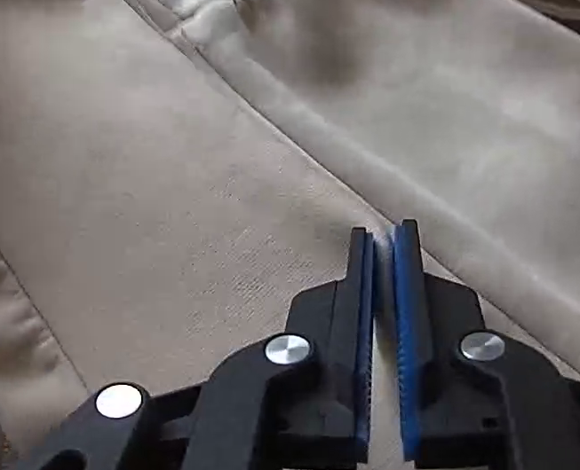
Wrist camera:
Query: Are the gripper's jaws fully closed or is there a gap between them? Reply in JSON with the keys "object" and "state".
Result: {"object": "gripper jaws", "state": "slightly open, with a narrow gap"}
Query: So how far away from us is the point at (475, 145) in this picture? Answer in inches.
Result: Roughly 7.8 inches
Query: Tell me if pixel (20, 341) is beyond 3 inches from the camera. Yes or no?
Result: Yes
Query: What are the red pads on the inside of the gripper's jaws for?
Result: The pads are blue, not red; probably for grip.
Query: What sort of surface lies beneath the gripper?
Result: Smooth beige fabric with seams
